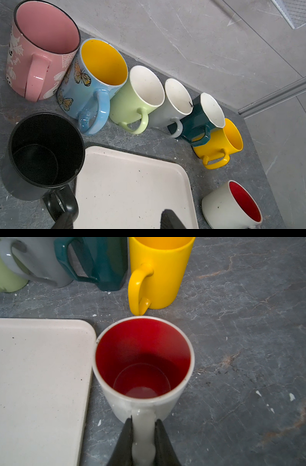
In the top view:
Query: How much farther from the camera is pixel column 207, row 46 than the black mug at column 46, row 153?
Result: 13.6 inches
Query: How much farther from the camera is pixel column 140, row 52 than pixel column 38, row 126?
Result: 14.1 inches
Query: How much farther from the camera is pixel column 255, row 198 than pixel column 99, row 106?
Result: 15.7 inches
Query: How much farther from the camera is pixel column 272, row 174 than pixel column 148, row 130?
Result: 14.7 inches
